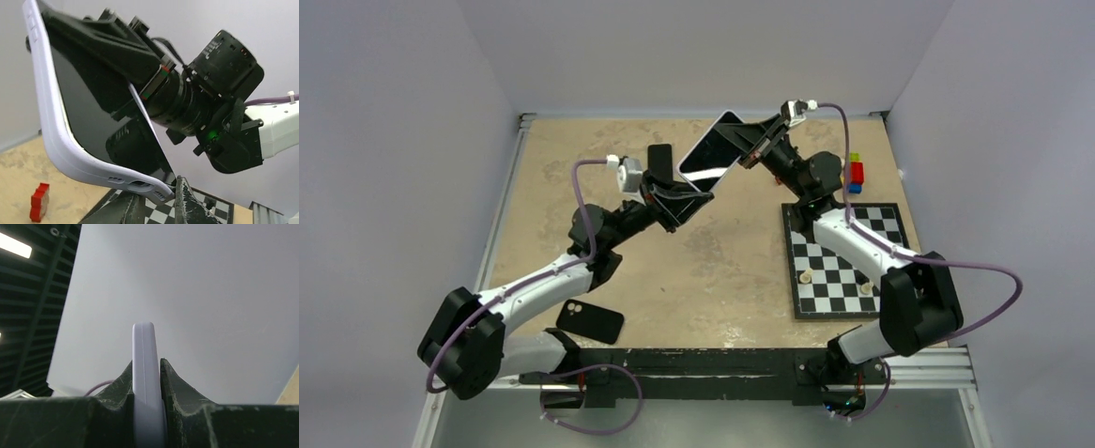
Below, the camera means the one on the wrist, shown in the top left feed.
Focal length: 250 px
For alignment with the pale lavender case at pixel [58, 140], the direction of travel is left.
